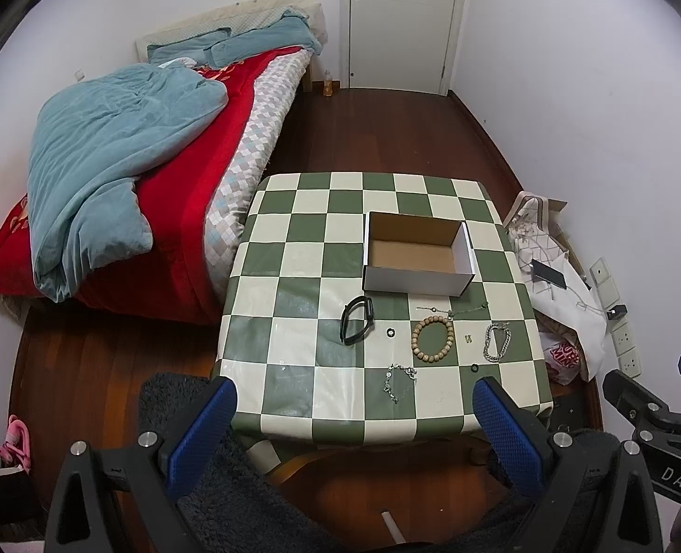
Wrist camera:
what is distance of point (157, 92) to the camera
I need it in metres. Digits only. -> 0.724
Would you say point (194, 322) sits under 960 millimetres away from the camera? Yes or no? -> Yes
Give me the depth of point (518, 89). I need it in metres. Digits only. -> 1.087
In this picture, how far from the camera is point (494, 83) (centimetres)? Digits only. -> 131.7
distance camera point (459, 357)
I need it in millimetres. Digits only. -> 426
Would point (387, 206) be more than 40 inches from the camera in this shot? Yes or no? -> No
